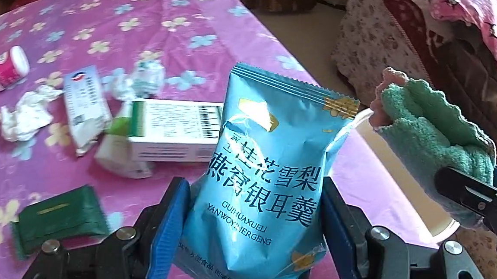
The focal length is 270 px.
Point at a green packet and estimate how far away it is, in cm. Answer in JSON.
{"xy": [60, 220], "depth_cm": 16.4}
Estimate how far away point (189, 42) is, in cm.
37.0
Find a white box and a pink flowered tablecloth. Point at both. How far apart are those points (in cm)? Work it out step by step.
White box: pixel (177, 129), depth ≈ 21.1 cm
Pink flowered tablecloth: pixel (86, 26), depth ≈ 38.8 cm
Gap across the image ≈ 28.6 cm
Depth gap = 38.8 − 21.1 = 17.7 cm
Straight-line distance = √(gap across the image² + depth gap²) = √(28.6² + 17.7²) = 33.6 cm
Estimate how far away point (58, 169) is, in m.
0.21
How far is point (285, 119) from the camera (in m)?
0.12
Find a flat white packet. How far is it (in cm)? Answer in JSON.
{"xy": [86, 108], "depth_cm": 24.2}
